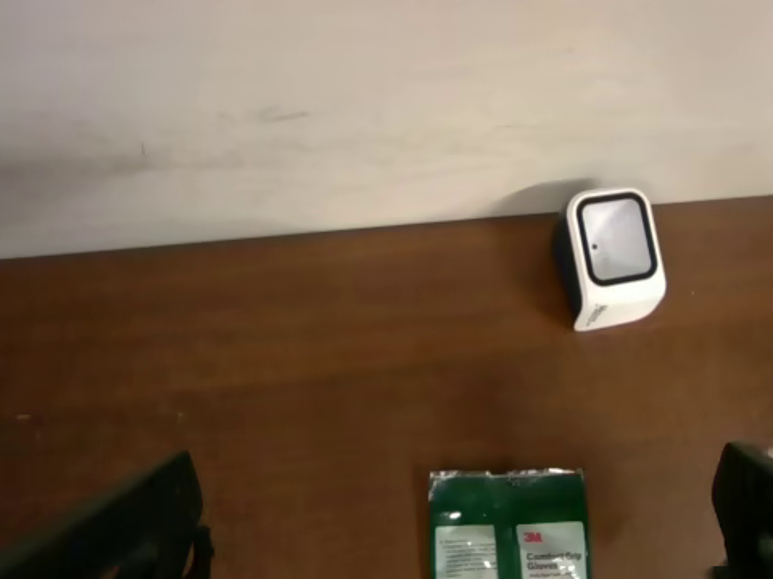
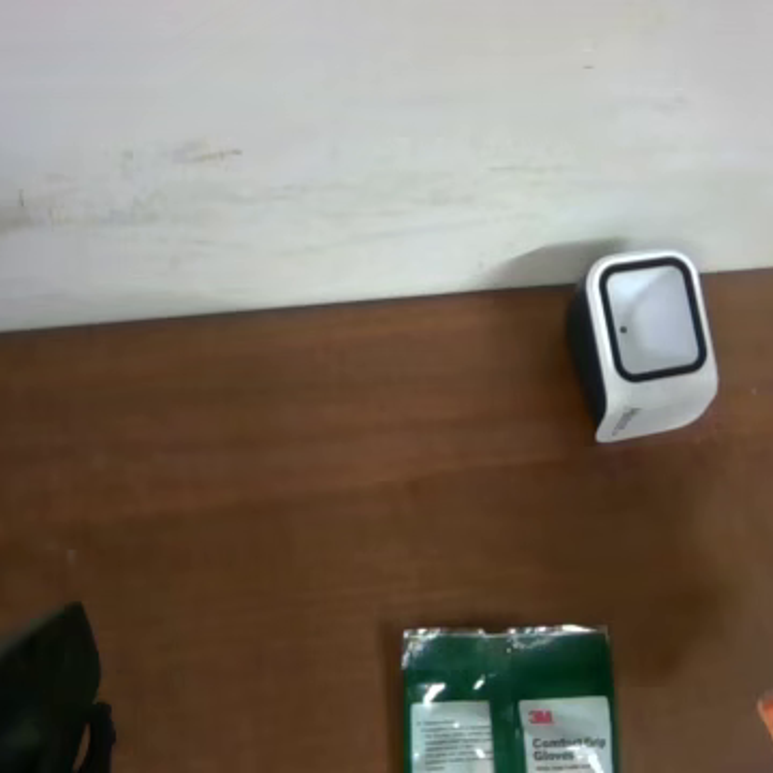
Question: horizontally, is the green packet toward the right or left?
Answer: Right.

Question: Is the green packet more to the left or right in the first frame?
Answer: Right.

